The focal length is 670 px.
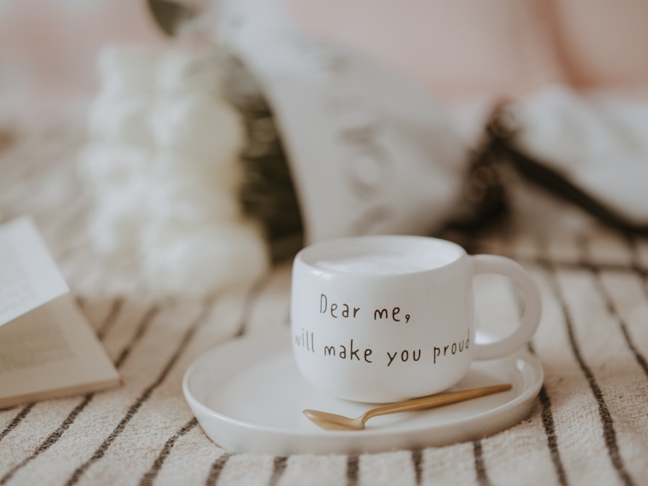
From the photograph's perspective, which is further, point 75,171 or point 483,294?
point 75,171

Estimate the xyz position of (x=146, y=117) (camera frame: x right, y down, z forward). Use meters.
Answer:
(-0.20, -0.15, 0.78)

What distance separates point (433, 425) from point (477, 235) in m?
0.56

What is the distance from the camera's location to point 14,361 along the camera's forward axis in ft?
1.59

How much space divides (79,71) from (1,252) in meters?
1.04

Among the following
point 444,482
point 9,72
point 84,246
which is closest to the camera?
point 444,482

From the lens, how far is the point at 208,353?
0.49 m

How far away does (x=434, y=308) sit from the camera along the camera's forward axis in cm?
39

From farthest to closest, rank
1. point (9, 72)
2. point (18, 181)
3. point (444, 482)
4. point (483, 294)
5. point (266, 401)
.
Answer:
point (9, 72) > point (18, 181) > point (483, 294) > point (266, 401) > point (444, 482)

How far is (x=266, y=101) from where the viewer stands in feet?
2.71

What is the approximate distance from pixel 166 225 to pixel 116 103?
16 cm

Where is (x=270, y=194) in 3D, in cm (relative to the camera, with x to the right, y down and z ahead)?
(-6, -6, 82)

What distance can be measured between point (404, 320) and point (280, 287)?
37 centimetres

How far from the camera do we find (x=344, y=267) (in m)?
0.42

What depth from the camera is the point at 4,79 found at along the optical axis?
149 centimetres

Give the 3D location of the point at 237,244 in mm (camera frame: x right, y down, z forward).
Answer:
(-97, 2, 753)

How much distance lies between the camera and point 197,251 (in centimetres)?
72

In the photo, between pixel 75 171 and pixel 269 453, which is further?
pixel 75 171

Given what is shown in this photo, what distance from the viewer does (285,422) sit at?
0.41 metres

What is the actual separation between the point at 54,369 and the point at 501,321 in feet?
1.24

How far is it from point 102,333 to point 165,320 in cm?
6

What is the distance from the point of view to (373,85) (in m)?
0.85

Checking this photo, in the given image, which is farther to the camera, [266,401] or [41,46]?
[41,46]
